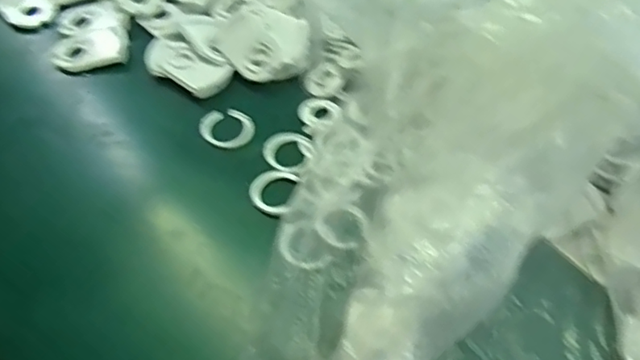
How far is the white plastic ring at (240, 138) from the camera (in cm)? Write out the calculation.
Edges: (198, 128), (255, 128)
Physical size ≈ 6.2 cm
Size in the image = 255 − 198 = 57 px
Focal length ≈ 560 px
Depth = focal length × physical size ÷ size in the image = 560 × 6.2 ÷ 57 = 60.9 cm
